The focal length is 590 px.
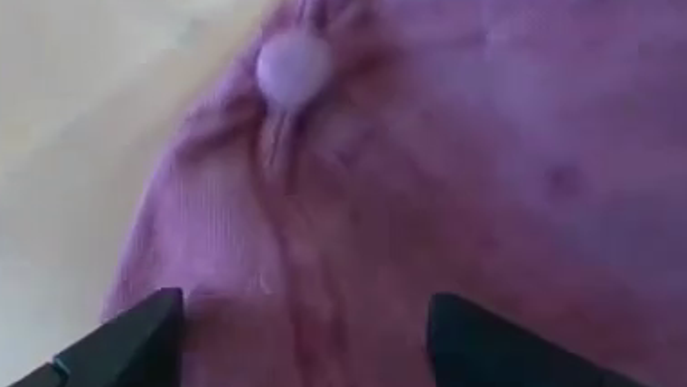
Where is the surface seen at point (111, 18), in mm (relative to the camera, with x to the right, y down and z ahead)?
(-53, -40, 128)

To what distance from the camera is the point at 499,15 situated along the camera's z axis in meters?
0.163

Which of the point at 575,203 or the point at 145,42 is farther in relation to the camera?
the point at 575,203

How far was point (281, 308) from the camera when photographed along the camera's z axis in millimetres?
133

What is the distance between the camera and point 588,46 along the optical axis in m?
0.177

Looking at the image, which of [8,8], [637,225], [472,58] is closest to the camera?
[8,8]

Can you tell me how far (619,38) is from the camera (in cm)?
18.2

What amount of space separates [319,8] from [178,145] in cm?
4.7

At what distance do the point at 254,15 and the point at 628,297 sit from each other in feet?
0.481

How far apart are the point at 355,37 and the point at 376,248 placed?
53 mm

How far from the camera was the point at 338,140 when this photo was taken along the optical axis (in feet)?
0.482

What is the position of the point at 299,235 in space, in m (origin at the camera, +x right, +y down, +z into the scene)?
(-0.011, 0.010, 0.138)

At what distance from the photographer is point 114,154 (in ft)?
0.442

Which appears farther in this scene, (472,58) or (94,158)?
(472,58)

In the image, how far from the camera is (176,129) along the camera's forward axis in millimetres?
138

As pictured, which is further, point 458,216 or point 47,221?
point 458,216

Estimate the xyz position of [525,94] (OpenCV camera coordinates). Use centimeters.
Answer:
(4.9, -2.7, 16.9)

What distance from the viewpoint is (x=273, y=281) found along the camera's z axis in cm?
13.3

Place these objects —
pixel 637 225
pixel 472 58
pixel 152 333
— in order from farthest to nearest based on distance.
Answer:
pixel 637 225 → pixel 472 58 → pixel 152 333

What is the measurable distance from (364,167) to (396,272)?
2.8 centimetres

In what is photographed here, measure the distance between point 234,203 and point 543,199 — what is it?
0.092 metres

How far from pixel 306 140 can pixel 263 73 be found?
0.75 inches

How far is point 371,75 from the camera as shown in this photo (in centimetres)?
15.0
